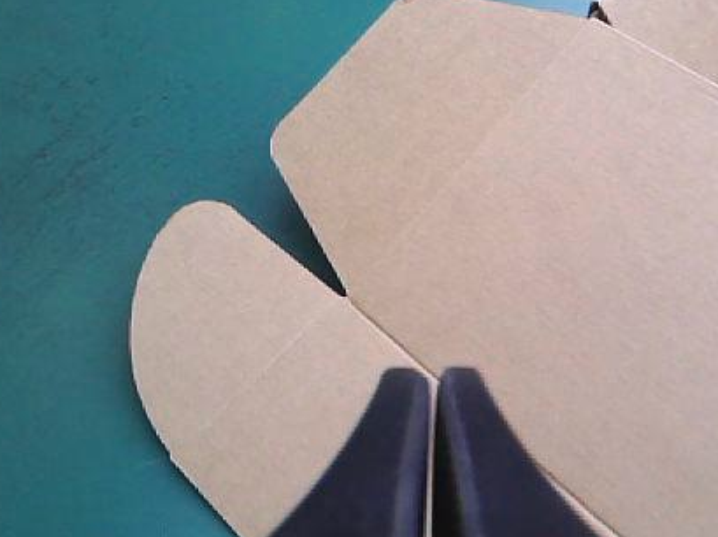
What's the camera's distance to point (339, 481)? Approximately 90 millimeters
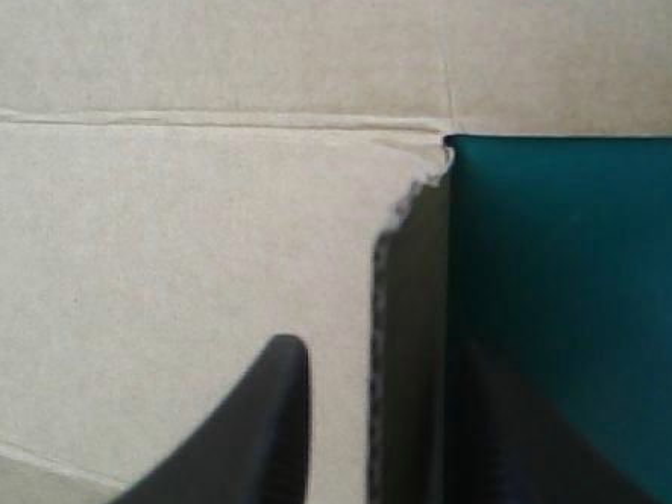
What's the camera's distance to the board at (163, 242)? Approximately 214 millimeters
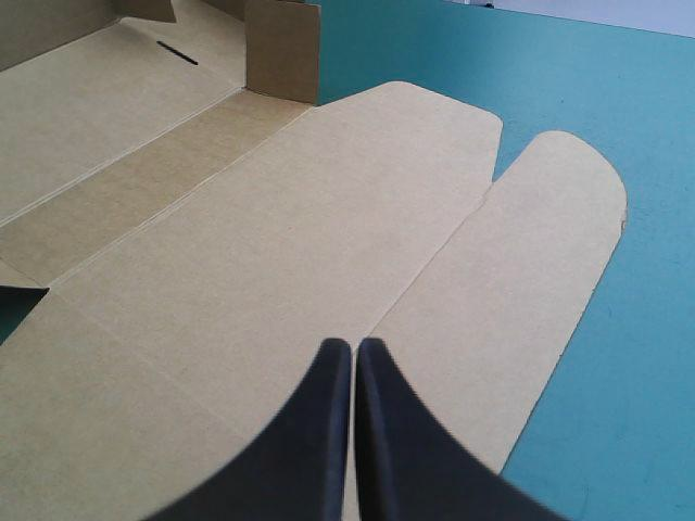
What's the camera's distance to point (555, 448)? Approximately 275 millimeters
